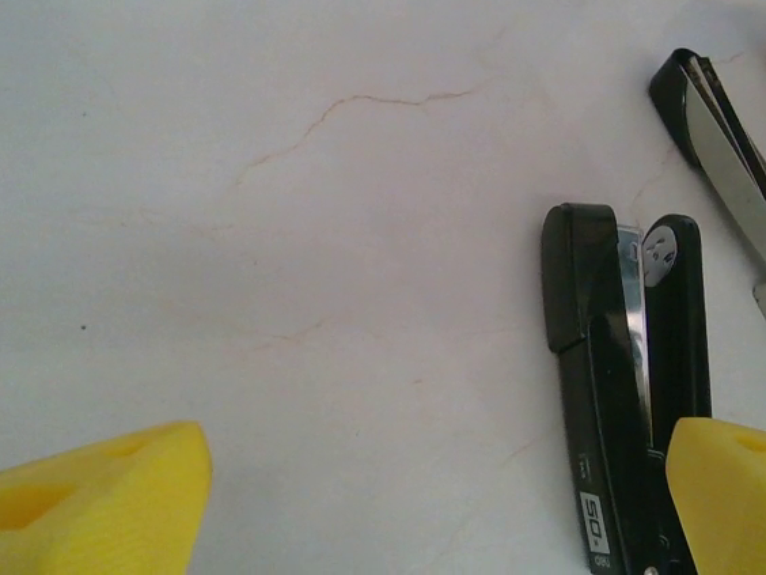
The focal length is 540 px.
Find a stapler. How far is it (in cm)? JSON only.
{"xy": [624, 290], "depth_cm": 22.0}
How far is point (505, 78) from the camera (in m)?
0.283
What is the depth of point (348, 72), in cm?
25.0
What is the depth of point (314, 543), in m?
0.168
